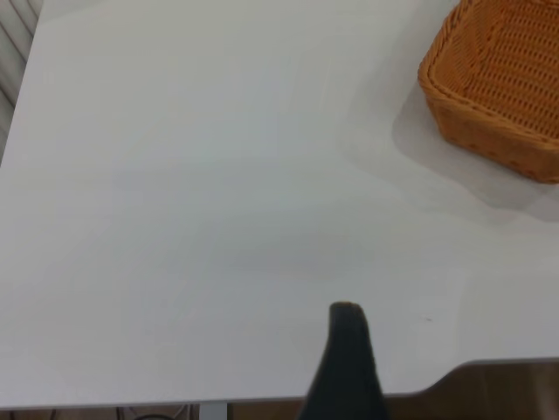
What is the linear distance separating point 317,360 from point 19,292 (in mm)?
282

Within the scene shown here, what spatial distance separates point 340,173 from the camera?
0.553m

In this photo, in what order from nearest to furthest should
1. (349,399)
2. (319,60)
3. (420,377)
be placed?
(349,399) → (420,377) → (319,60)

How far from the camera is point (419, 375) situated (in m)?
0.458

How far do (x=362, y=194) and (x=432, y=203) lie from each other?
0.227 feet

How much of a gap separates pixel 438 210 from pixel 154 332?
0.965 feet

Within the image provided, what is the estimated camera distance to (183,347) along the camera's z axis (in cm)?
47.4

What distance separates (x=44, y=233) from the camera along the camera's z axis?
0.529 meters

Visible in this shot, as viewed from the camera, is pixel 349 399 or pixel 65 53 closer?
pixel 349 399

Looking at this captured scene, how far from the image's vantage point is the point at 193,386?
0.459m

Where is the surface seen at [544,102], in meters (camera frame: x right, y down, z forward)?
(0.276, -0.121, 0.576)

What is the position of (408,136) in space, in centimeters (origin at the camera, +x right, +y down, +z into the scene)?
(13.1, -8.6, 57.2)

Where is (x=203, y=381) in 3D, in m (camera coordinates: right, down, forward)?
(-0.071, 0.141, 0.461)

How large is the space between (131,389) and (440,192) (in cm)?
34.4

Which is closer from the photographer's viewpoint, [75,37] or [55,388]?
[55,388]

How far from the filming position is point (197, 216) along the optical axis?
0.533m

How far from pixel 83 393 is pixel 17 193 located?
0.220 metres

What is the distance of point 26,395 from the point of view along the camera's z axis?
0.459 metres

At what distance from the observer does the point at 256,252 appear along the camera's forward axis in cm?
51.4

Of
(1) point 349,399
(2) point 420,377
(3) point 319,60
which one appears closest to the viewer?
(1) point 349,399

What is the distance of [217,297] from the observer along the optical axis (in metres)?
0.495

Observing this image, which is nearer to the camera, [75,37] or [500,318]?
[500,318]

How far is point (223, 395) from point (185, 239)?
0.153 meters
